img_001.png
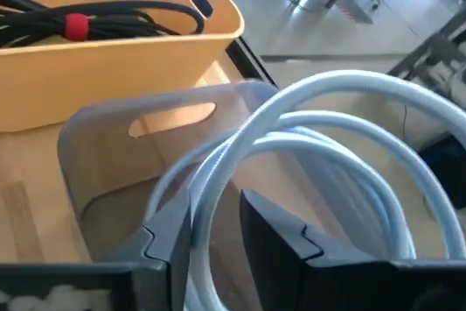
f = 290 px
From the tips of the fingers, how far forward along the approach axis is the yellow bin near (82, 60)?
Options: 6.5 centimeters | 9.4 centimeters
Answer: 6.5 centimeters
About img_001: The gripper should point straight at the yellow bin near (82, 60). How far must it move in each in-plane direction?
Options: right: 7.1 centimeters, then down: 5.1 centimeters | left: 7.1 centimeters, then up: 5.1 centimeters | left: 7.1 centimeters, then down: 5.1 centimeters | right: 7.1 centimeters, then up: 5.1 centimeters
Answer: left: 7.1 centimeters, then up: 5.1 centimeters
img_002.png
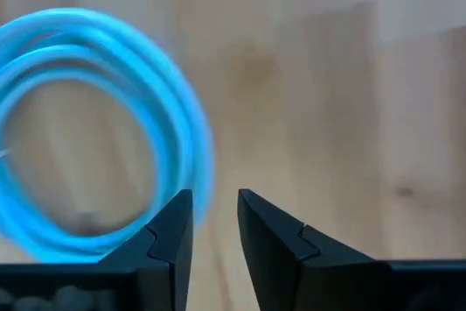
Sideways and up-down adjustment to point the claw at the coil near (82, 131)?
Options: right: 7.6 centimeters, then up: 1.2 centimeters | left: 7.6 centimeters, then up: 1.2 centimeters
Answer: left: 7.6 centimeters, then up: 1.2 centimeters
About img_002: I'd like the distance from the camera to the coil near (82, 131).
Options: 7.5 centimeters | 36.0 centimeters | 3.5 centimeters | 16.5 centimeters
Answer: 16.5 centimeters
